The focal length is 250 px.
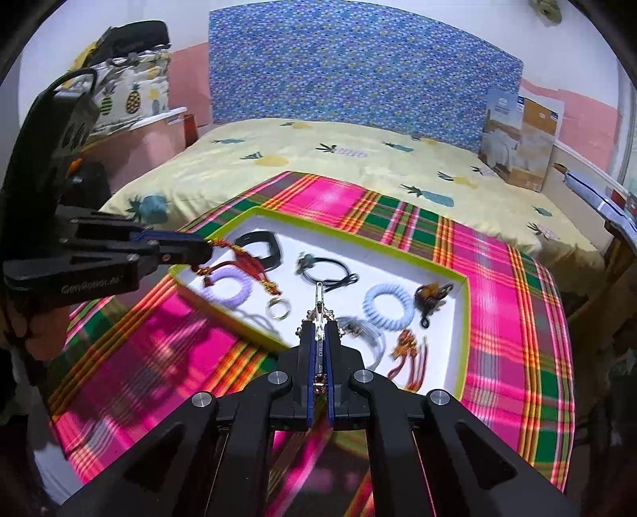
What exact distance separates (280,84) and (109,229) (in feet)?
4.69

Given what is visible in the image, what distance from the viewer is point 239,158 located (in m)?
0.76

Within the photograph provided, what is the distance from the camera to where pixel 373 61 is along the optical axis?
97.6cm

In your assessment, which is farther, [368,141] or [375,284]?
[368,141]

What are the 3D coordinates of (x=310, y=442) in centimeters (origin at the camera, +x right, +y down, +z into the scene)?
(-0.5, 12.6, 14.3)

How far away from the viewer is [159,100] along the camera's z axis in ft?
2.35

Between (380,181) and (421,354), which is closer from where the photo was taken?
(421,354)

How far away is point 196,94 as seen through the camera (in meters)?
1.09

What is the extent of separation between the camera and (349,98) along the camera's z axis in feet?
3.78

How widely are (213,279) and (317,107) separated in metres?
1.35

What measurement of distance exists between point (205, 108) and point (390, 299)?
1.60 meters

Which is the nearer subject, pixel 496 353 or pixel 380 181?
pixel 496 353

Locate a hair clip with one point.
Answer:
(319, 304)

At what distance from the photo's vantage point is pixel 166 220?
1.857 feet

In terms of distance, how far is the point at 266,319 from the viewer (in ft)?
0.72

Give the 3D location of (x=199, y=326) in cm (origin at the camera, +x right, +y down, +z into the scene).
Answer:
(-11.1, 5.6, 20.8)

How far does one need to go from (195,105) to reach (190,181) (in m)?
1.02

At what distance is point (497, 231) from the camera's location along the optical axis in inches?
21.11
